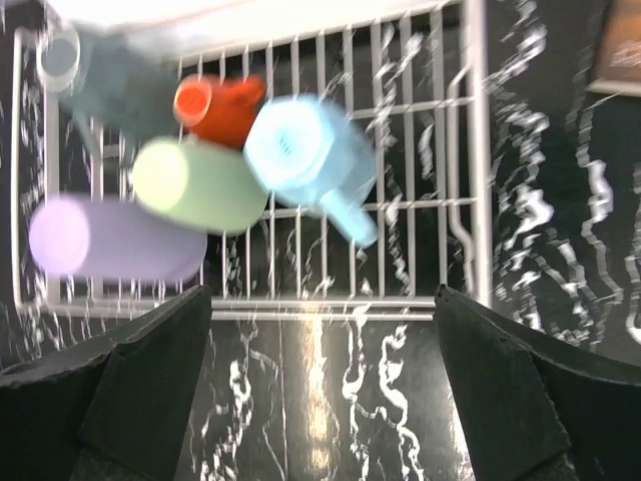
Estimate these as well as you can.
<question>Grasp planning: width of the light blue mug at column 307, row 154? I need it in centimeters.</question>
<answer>6.8</answer>
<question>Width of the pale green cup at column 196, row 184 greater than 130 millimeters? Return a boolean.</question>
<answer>False</answer>
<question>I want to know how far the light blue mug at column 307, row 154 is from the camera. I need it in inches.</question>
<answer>9.8</answer>
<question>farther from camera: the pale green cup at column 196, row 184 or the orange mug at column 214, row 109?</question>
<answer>orange mug</answer>
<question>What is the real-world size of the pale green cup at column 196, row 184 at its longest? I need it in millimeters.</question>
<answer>118</answer>
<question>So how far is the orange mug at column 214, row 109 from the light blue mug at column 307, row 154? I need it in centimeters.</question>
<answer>13.9</answer>
